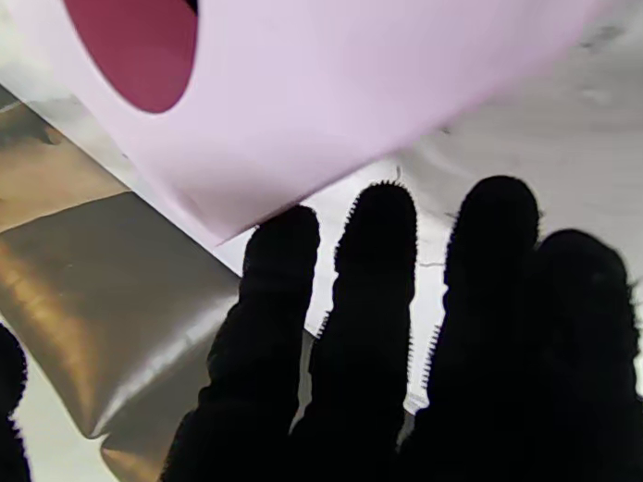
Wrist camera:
Camera-to-point at (441,225) range? Measure in metres.
Answer:
about 0.205 m
Camera-to-point at (589,75) range? Measure in metres.
Answer:
about 0.127 m
Camera-to-point at (56,318) range? Measure in metres.
Answer:
about 0.445 m
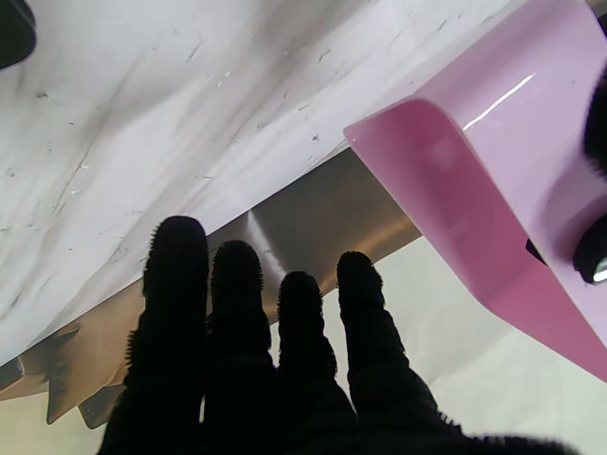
Camera-to-point at (12,181) range? Measure in metres.
Answer:
about 0.224 m
Camera-to-point at (533,117) range? Measure in metres.
Answer:
about 0.108 m
Camera-to-point at (38,244) range? Measure in metres.
Answer:
about 0.307 m
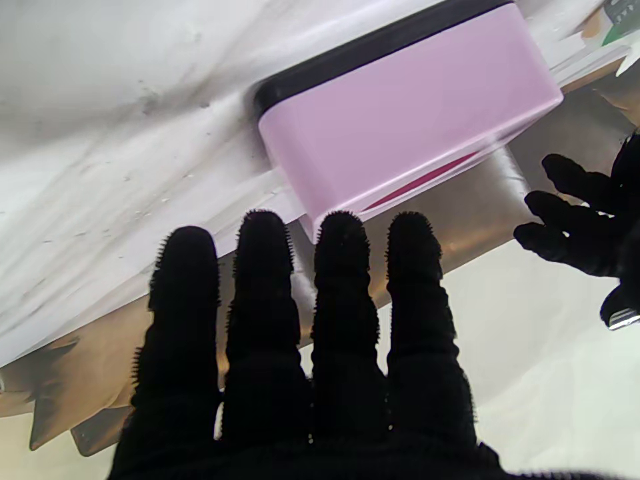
Camera-to-point at (361,73) range? Measure in metres.
Answer:
about 0.191 m
Camera-to-point at (74,433) range? Measure in metres.
Answer:
about 0.506 m
Camera-to-point at (557,343) range? Measure in metres.
Answer:
about 0.543 m
